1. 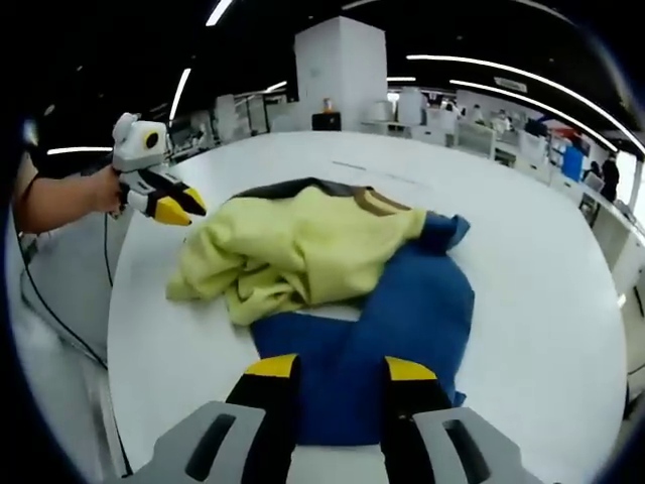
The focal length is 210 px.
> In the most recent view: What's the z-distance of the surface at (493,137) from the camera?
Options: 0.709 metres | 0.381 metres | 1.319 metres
1.319 metres
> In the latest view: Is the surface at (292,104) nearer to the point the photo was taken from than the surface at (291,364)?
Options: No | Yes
No
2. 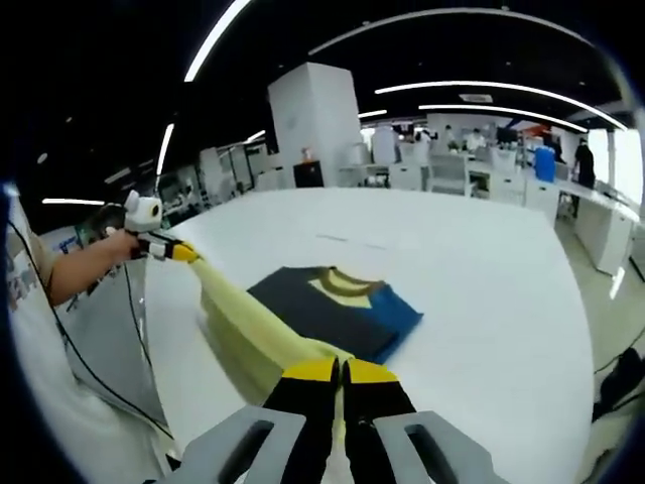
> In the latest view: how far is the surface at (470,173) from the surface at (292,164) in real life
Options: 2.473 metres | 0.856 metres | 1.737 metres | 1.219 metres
2.473 metres
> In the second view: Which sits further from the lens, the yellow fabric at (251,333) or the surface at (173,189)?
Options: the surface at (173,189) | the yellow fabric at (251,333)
the surface at (173,189)
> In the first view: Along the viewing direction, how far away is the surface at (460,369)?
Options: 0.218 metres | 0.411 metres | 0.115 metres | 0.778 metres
0.115 metres
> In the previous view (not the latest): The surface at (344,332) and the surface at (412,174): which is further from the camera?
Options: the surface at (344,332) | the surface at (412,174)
the surface at (412,174)
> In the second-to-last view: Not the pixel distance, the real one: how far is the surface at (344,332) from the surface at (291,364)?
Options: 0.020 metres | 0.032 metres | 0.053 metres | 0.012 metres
0.053 metres
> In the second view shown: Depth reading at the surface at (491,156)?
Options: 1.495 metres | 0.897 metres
1.495 metres
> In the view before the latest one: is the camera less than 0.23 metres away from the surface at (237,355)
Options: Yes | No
Yes
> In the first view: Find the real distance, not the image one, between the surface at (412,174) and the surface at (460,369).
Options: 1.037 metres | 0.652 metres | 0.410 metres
0.410 metres
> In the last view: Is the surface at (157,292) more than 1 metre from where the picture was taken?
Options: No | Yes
No
